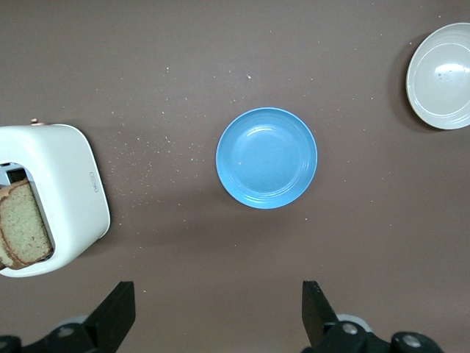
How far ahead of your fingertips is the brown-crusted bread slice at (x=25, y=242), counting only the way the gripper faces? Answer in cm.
Approximately 20 cm.
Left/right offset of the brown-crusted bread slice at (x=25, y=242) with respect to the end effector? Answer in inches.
Best guess: 11 in to the left.
